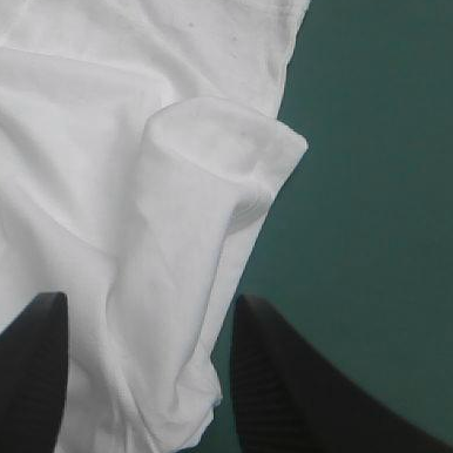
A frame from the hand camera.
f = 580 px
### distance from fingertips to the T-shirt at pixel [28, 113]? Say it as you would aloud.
Two hundred fifty millimetres

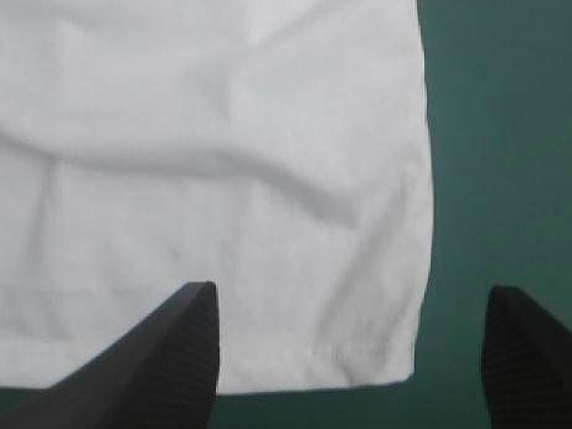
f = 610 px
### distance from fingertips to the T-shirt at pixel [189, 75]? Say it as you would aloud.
Two hundred eight millimetres

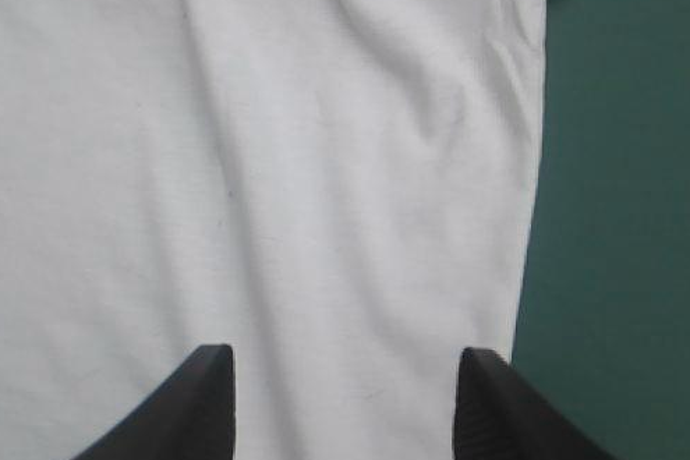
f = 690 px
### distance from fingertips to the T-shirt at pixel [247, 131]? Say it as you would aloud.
Two hundred sixteen millimetres

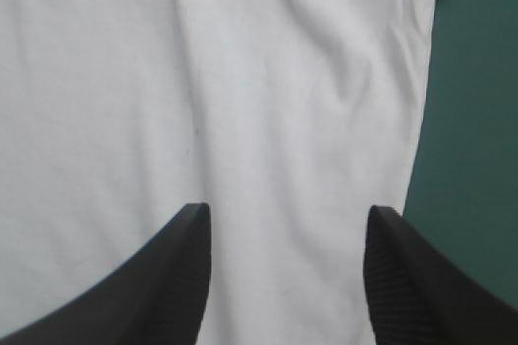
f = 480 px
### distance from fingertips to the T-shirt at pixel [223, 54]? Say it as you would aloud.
Two hundred ten millimetres

